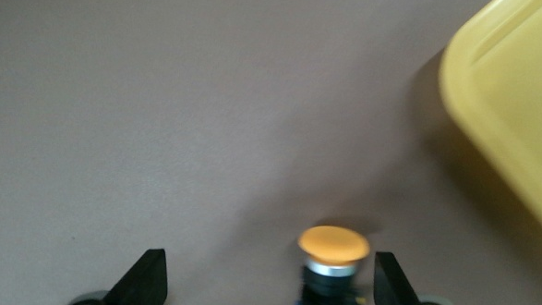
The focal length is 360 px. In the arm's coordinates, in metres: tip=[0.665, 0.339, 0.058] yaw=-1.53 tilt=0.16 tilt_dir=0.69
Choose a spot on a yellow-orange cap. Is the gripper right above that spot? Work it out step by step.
Yellow-orange cap: pixel (333, 246)
Spot straight below the gripper: (290, 223)
Offset right in the picture ~ 0.028 m
Offset up in the picture ~ -0.007 m
Picture right, in the arm's axes = (cos(yaw), sin(yaw)) = (cos(-1.53), sin(-1.53)) = (0.041, -0.999)
Picture up, in the arm's axes = (-sin(yaw), cos(yaw)) = (0.999, 0.041)
Move = offset right * picture right + offset up * picture up = 0.028 * (0.041, -0.999) + (-0.007) * (0.999, 0.041) = (-0.006, -0.028) m
Target = tip + move = (0.665, 0.339) + (-0.006, -0.028) = (0.659, 0.311) m
Length of the move = sqrt((-0.006)**2 + (-0.028)**2) = 0.029 m
Lined up (within 0.02 m)? 0.029 >= 0.02, so no
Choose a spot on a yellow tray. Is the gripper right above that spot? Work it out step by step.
Yellow tray: pixel (515, 72)
Spot straight below the gripper: (290, 223)
Offset right in the picture ~ 0.141 m
Offset up in the picture ~ 0.093 m
Picture right, in the arm's axes = (cos(yaw), sin(yaw)) = (cos(-1.53), sin(-1.53)) = (0.041, -0.999)
Picture up, in the arm's axes = (-sin(yaw), cos(yaw)) = (0.999, 0.041)
Move = offset right * picture right + offset up * picture up = 0.141 * (0.041, -0.999) + 0.093 * (0.999, 0.041) = (0.099, -0.137) m
Target = tip + move = (0.665, 0.339) + (0.099, -0.137) = (0.764, 0.202) m
Length of the move = sqrt(0.099**2 + (-0.137)**2) = 0.169 m
Lined up (within 0.02 m)? 0.169 >= 0.02, so no
